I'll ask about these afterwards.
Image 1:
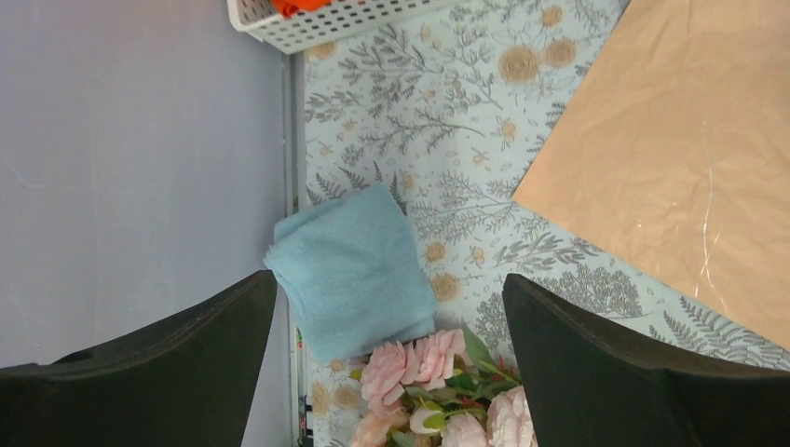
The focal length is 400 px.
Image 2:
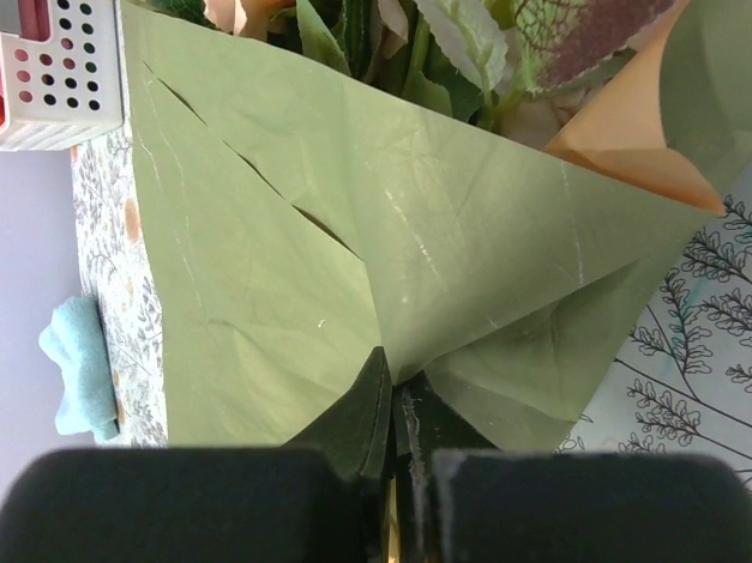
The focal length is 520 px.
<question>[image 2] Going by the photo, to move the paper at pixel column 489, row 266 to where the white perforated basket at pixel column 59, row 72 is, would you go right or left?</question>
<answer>Left.</answer>
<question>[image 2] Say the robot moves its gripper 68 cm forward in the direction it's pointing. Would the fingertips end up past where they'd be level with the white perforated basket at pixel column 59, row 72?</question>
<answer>Yep.</answer>
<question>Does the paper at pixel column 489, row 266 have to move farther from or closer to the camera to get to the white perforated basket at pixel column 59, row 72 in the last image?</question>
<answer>Farther.</answer>
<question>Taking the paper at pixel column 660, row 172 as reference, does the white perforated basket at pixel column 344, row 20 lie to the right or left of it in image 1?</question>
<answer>Left.</answer>
